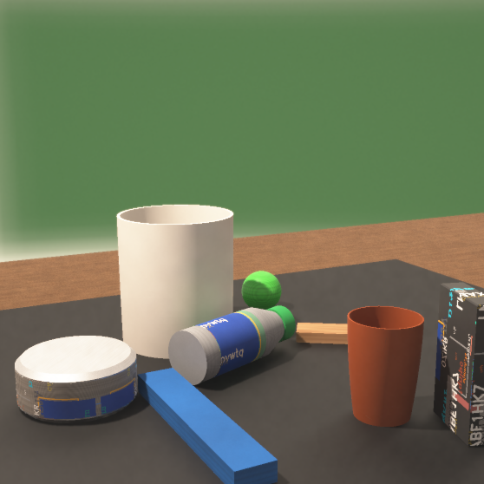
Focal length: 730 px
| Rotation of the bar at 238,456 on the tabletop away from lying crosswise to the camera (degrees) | 63 |
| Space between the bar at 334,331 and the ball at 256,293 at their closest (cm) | 6 |
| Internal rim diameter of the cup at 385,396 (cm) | 5 |
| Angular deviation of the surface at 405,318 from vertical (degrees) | 1 |
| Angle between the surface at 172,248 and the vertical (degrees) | 0 |
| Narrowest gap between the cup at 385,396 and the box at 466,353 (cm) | 1 |
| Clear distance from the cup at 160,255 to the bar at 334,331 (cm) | 6 |
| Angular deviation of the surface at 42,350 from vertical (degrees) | 90 |
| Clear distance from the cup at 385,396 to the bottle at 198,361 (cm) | 9 |
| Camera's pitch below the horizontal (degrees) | 12 |
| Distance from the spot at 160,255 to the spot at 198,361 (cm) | 10 |
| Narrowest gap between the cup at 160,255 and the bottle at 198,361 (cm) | 1 |
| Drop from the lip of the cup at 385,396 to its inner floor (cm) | 7 |
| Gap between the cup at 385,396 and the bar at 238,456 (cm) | 9 |
